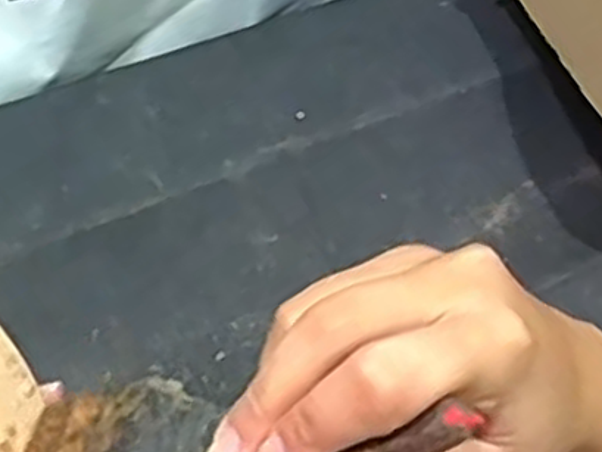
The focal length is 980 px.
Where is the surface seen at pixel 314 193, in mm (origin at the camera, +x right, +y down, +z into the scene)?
(8, -20, 585)

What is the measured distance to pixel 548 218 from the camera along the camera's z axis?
607mm

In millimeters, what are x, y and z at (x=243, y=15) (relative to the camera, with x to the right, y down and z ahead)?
(-52, -190, 870)

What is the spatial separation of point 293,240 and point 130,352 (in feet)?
0.364

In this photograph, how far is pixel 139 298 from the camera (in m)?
0.557

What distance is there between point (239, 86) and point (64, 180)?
119mm

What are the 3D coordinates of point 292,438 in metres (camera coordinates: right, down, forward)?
(-0.002, 0.049, 0.237)

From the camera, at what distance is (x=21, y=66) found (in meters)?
0.720

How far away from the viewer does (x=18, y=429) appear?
1.043 ft

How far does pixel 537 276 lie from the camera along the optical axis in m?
0.573

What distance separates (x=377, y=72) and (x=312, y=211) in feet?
0.343

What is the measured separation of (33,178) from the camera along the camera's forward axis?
56.6 cm

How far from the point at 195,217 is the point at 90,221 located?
59 millimetres

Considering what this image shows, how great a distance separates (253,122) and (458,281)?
35.2 cm

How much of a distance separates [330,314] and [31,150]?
1.219ft

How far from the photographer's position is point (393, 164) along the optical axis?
23.62 inches

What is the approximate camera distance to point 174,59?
1.987 ft

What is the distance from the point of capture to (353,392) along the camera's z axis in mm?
224
